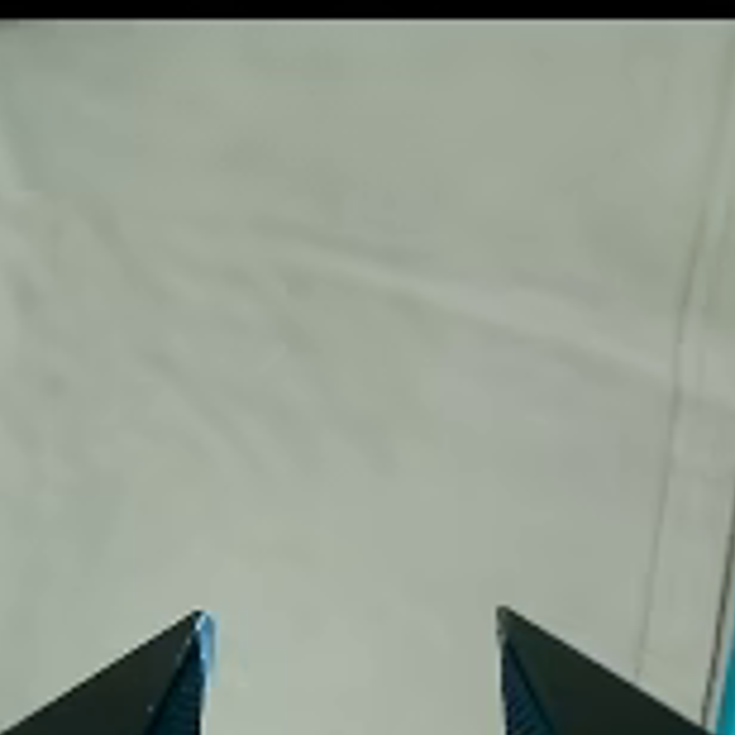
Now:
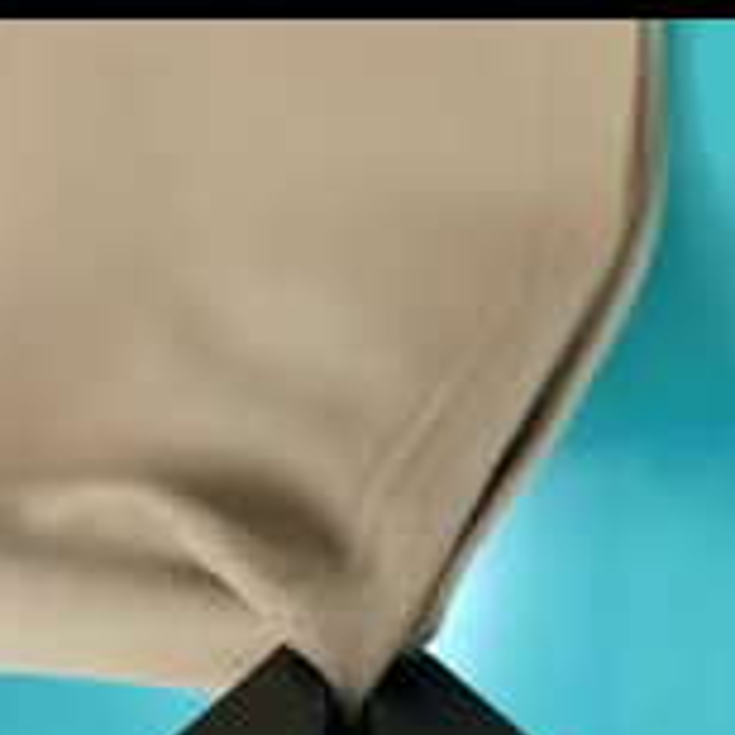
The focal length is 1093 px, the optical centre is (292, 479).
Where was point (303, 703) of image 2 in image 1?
on the gripper
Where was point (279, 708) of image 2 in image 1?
on the gripper
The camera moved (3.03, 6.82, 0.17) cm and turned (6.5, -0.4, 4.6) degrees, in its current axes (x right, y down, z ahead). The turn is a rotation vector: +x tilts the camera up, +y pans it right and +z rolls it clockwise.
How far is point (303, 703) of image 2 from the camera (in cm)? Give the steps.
Same point in image 1: it moves with the camera, so can't triangulate
Depth by eye ≈ 13.2 cm
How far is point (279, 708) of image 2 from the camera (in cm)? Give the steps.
Same point in image 1: it moves with the camera, so can't triangulate
Depth by eye ≈ 13.0 cm
